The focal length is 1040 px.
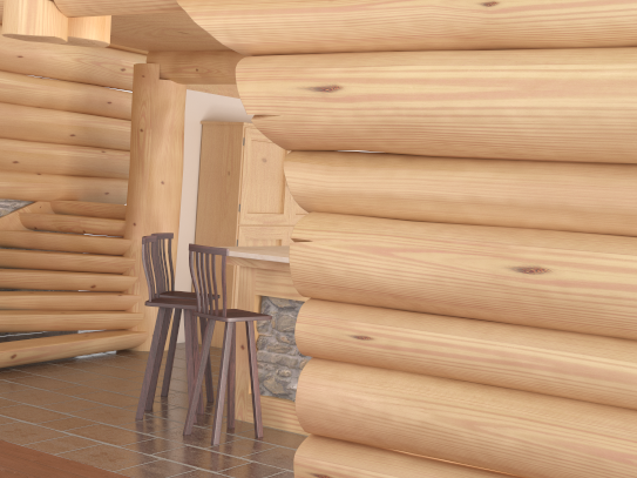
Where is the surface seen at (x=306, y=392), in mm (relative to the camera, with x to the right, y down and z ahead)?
(-59, 786, 5344)

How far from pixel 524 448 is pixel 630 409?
492mm

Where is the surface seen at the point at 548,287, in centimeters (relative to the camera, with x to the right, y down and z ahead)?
(102, 21, 458)

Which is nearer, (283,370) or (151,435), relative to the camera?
(151,435)

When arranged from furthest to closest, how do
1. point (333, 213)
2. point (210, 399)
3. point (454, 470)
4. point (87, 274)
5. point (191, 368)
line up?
1. point (87, 274)
2. point (210, 399)
3. point (191, 368)
4. point (333, 213)
5. point (454, 470)

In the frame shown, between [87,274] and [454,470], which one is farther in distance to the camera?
[87,274]

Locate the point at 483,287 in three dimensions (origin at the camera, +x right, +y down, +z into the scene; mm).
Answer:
(761, 221, 4771)

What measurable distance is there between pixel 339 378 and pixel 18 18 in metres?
3.15

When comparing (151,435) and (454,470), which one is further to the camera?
(151,435)

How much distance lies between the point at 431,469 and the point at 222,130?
6690mm

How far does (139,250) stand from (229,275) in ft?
3.36

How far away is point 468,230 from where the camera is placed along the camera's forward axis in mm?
4922

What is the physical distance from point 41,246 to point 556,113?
7322 mm

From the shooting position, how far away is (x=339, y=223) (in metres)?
5.31

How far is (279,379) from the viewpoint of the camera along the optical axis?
7625mm

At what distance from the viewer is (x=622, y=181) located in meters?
4.54

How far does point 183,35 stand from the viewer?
9287 mm

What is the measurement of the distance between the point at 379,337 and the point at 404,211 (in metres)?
0.64

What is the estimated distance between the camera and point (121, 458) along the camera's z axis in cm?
652

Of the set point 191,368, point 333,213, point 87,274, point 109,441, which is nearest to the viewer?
point 333,213

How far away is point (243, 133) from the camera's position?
36.0 ft

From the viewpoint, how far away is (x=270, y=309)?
7681mm

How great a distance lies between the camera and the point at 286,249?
828cm
